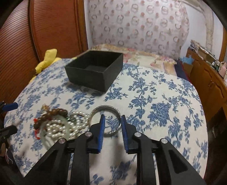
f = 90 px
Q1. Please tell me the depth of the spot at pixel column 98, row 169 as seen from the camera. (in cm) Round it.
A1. 10 cm

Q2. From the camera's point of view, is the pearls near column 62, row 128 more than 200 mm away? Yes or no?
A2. No

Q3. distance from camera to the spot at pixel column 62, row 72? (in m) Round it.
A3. 0.30 m

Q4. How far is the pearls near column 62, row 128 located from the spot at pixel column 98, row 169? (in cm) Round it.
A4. 9 cm

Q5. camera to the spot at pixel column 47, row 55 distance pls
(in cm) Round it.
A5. 48 cm

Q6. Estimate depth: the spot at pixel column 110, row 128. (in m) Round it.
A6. 0.15 m

